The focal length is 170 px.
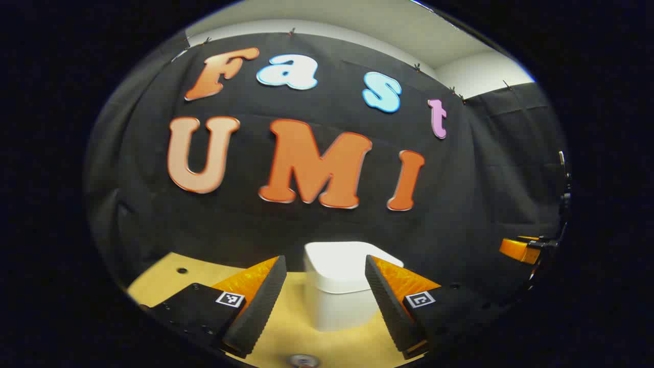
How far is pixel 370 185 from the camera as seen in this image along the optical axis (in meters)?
0.502

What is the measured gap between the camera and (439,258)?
567mm

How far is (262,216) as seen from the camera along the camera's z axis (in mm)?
513

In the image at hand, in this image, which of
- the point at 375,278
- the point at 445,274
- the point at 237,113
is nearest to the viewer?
the point at 375,278

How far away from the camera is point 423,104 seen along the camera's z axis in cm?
48.0

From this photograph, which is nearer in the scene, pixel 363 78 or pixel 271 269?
pixel 271 269

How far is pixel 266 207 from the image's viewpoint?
508 millimetres

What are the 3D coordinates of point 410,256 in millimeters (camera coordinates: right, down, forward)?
(346, 320, 558)

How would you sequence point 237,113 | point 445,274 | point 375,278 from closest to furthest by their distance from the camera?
point 375,278, point 237,113, point 445,274

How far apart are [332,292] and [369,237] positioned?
0.295m

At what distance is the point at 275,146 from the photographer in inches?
18.65

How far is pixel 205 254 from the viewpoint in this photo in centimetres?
48.9

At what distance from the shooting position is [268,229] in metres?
0.522

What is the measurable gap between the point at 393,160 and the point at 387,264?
447 mm

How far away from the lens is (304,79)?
16.89 inches

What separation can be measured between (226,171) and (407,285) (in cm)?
55.9

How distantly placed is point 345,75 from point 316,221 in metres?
0.599

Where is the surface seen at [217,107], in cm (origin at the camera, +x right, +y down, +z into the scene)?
(-35.8, -30.3, 38.7)

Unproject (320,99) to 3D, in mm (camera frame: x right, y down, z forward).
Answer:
(-21, -326, 459)

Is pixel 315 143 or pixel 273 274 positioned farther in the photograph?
pixel 315 143

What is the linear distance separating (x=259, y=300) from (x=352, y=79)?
2.180ft

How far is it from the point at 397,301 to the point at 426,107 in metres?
0.697

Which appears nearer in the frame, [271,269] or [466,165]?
[271,269]
